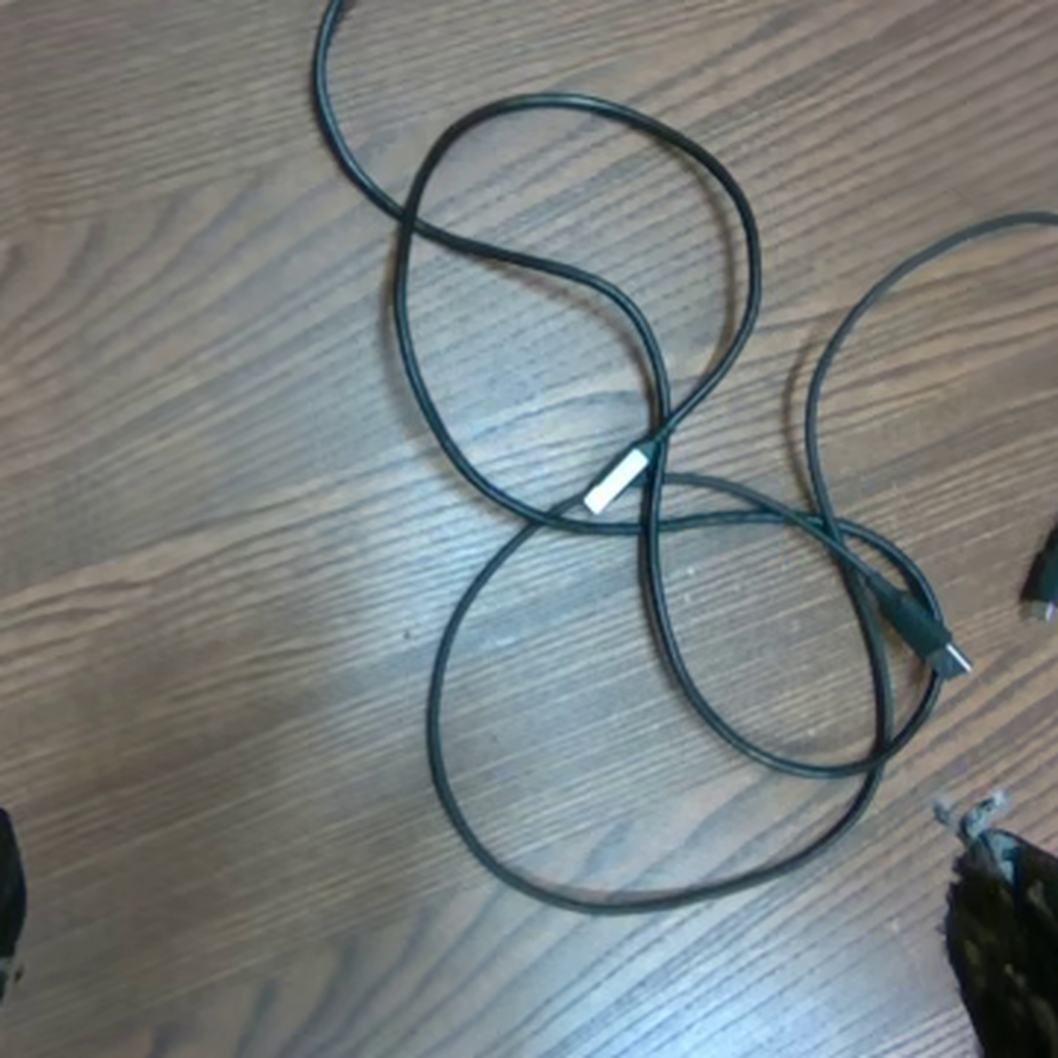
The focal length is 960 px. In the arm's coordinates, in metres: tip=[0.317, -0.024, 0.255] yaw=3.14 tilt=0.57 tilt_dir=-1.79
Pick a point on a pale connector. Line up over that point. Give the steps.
Pale connector: pixel (615, 480)
Going straight down, the gripper lands at: (400, 692)
Error right in the image ≈ 0.079 m
Error up in the image ≈ 0.080 m
Image right, in the arm's axes = (cos(yaw), sin(yaw)) = (cos(3.14), sin(3.14)) = (-1.000, 0.002)
Image up, in the arm's axes = (-sin(yaw), cos(yaw)) = (-0.002, -1.000)
Move = error right × image right + error up × image up = 0.079 × (-1.000, 0.002) + 0.080 × (-0.002, -1.000) = (-0.079, -0.080) m
Goal = tip + move = (0.317, -0.024) + (-0.079, -0.080) = (0.238, -0.104) m
Length of the move = √((-0.079)² + (-0.080)²) = 0.112 m
Lined up to begin with (within 0.02 m)? 0.112 ≥ 0.02, so no
